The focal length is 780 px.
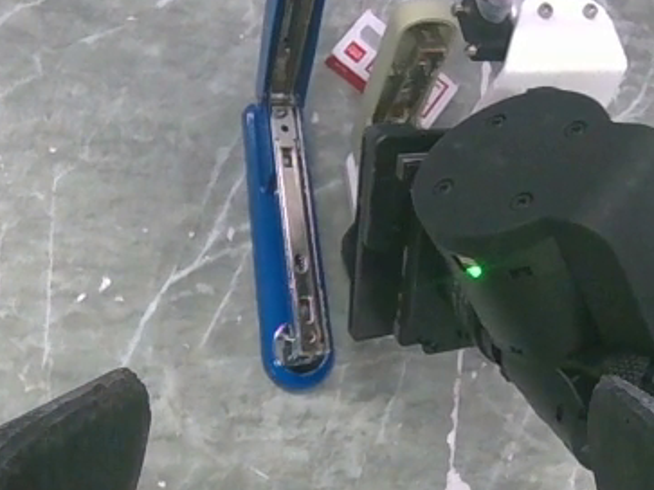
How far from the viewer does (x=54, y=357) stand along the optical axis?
0.38 m

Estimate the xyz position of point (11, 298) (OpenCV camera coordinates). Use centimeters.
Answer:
(-14.9, 2.6, 38.2)

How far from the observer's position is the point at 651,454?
0.11 metres

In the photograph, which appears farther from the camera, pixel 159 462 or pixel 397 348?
pixel 397 348

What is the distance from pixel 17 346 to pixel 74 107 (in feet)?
0.41

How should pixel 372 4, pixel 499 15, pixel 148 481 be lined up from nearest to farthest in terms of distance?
1. pixel 499 15
2. pixel 148 481
3. pixel 372 4

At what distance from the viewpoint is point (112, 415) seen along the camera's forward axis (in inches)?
5.24

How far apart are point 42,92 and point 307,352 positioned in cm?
18.7

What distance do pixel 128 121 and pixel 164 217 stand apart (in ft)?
0.17

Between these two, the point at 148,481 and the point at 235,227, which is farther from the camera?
the point at 235,227

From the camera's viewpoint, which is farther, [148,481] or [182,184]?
[182,184]

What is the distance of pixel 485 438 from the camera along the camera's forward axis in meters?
0.42

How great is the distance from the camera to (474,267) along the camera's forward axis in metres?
0.21

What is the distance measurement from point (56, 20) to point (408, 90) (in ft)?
0.61

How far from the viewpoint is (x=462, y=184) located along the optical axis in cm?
21.3

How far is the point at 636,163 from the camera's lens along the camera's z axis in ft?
0.61

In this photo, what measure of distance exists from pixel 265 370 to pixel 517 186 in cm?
23.1

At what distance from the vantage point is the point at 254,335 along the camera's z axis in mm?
406

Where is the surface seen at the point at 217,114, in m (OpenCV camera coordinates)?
(-0.058, -0.069, 0.429)

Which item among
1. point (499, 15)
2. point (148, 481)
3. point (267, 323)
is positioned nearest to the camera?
point (499, 15)

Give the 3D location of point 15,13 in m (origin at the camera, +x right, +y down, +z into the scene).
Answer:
(-0.156, -0.116, 0.416)

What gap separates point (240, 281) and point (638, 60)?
0.31 m

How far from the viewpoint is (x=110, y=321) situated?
390mm
